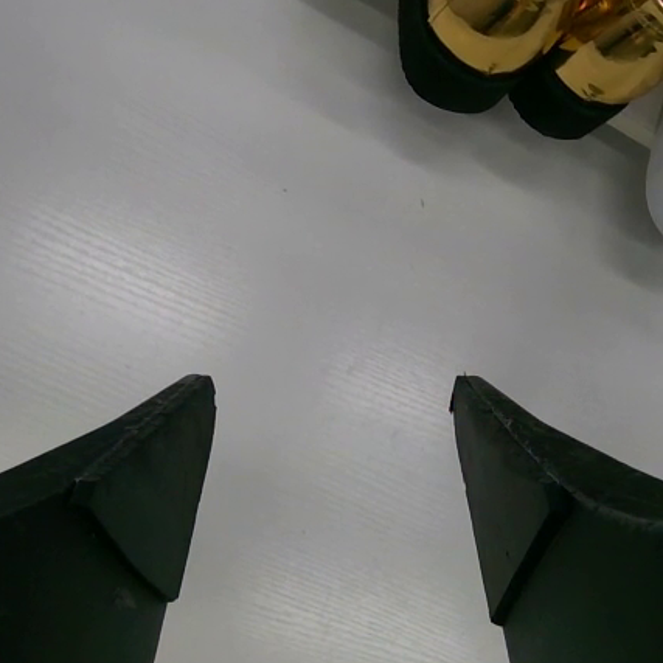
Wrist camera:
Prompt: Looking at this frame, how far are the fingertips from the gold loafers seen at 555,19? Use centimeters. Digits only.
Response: 22.3

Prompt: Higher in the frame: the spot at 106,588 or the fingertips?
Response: the fingertips

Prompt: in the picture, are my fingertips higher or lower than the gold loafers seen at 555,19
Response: lower

